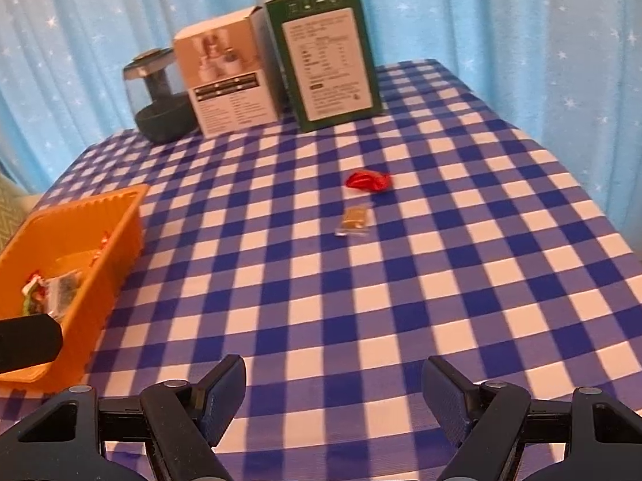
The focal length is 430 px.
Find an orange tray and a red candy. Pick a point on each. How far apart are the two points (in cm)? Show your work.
Orange tray: at (58, 240), depth ≈ 49.5 cm
Red candy: at (368, 180), depth ≈ 45.1 cm
Difference in the image plane ≈ 41.2 cm
Depth difference = 49.5 − 45.1 = 4.4 cm
Distance = √(difference in the image plane² + depth difference²) = √(41.2² + 4.4²) = 41.4 cm
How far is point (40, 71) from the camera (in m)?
1.000
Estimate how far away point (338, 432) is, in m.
0.264
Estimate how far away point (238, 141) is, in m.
0.632
